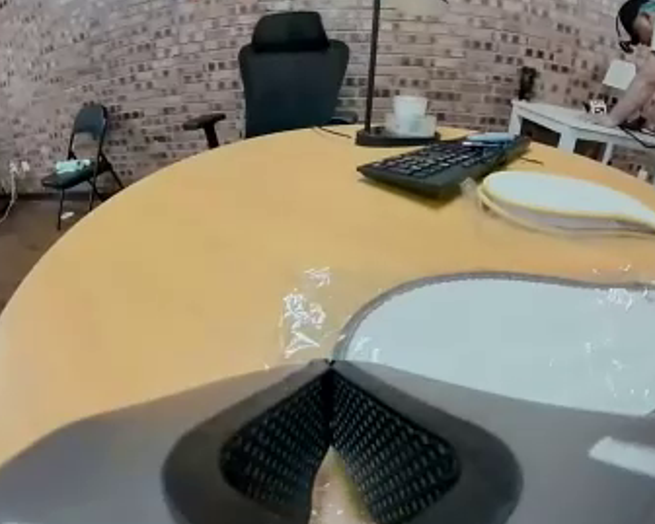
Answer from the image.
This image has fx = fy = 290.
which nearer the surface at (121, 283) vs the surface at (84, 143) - The surface at (121, 283).
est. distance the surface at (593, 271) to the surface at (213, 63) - 1937 mm.
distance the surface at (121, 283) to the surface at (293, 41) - 1301 mm.
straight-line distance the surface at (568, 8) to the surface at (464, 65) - 772 mm.
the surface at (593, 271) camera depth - 230 mm.
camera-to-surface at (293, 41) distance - 1079 mm.
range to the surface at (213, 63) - 1440 mm.
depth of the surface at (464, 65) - 1346 mm.
